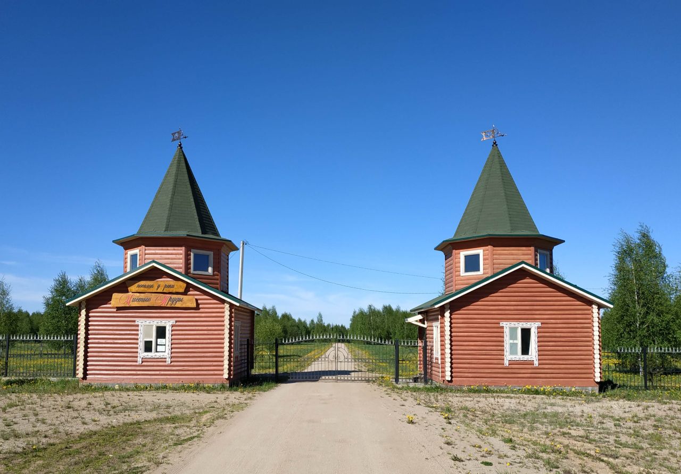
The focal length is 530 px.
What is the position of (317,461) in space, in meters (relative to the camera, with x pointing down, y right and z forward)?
(4.24, -0.44, 9.98)

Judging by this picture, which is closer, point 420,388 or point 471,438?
point 471,438

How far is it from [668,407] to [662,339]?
18108mm

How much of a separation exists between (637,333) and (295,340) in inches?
892

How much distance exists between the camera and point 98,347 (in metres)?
22.2

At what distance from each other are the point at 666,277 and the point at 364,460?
110 ft

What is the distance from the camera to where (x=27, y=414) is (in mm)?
15586

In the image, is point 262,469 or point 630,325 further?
point 630,325

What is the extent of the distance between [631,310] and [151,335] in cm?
2935

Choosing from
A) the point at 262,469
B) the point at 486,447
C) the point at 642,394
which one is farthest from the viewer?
the point at 642,394

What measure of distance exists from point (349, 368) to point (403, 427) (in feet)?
72.8

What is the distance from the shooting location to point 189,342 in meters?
22.2

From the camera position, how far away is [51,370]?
2973 cm

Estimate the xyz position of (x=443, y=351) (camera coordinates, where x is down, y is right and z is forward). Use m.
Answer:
(4.74, 4.28, 21.92)

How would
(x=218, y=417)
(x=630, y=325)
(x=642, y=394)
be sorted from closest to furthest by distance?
(x=218, y=417)
(x=642, y=394)
(x=630, y=325)

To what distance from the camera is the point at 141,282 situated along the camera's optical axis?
22.3 metres

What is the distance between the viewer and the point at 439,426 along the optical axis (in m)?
13.6

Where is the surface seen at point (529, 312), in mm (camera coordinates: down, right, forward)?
(3097, 7780, 21703)

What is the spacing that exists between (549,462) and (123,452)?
842 centimetres

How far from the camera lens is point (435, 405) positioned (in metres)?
17.5

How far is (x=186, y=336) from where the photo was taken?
2223 cm

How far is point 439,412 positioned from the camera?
16.0 meters

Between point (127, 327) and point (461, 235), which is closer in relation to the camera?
point (127, 327)
